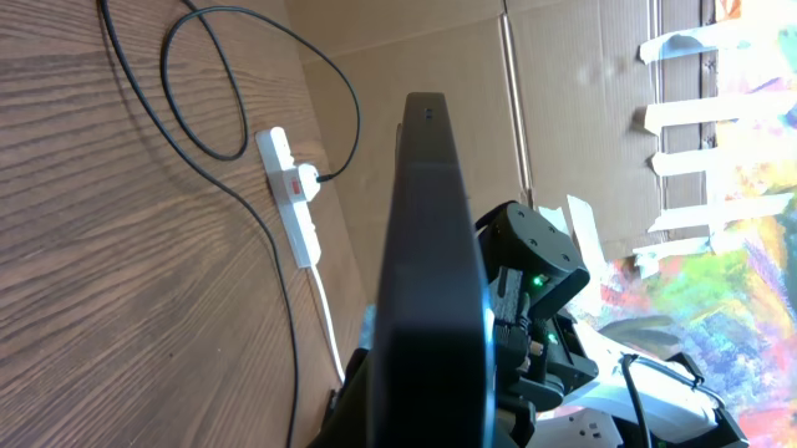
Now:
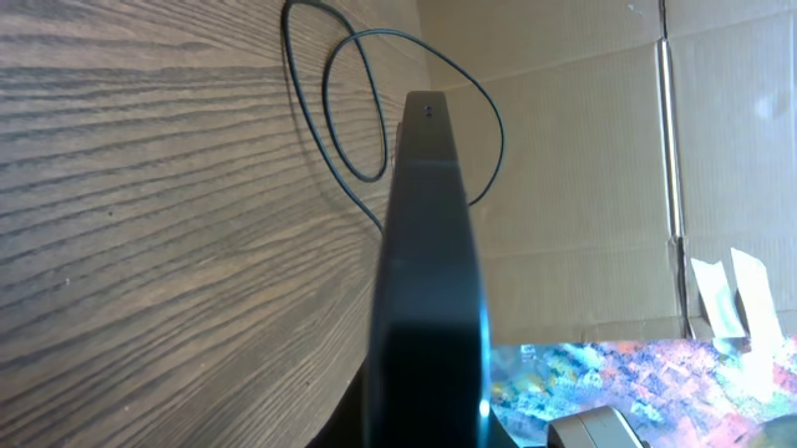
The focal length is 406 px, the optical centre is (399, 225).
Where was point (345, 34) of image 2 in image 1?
[185, 10]
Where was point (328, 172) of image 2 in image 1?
[175, 155]
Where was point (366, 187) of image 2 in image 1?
[225, 166]
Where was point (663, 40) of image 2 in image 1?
[504, 15]
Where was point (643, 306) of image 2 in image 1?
hidden
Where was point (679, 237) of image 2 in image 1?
[528, 189]
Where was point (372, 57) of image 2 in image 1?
[222, 33]
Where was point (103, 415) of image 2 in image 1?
out of view
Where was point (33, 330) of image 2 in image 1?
out of view
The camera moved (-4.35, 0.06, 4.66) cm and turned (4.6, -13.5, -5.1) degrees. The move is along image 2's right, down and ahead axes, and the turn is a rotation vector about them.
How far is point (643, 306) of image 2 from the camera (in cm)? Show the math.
Same point in image 1: hidden, so can't triangulate
Depth by eye ≈ 84.2 cm
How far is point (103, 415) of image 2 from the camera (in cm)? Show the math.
Same point in image 1: out of view, so can't triangulate
Depth by eye ≈ 15.4 cm
